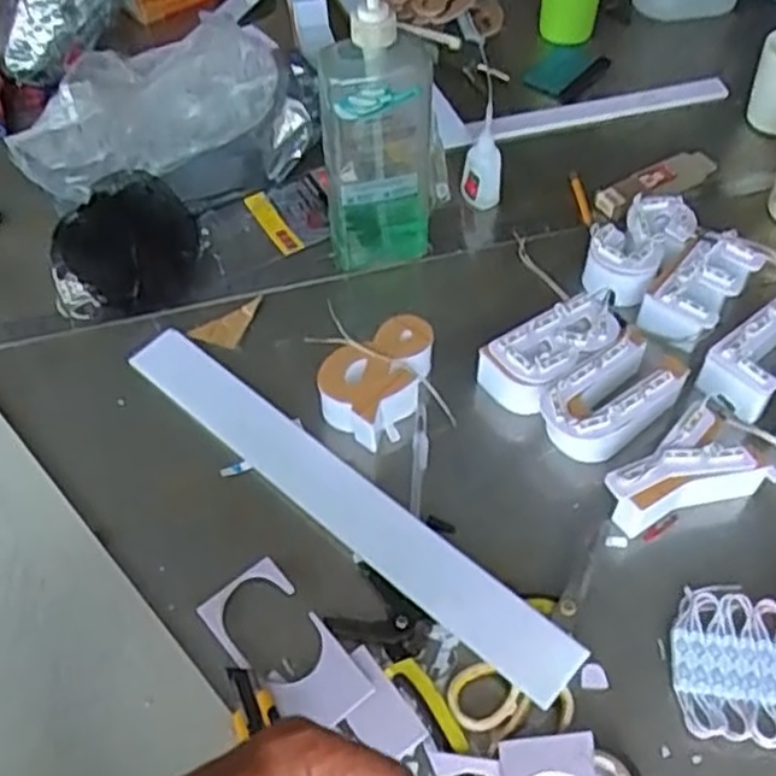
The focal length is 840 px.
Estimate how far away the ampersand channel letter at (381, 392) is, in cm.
70.8
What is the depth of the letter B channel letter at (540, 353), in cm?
71.3
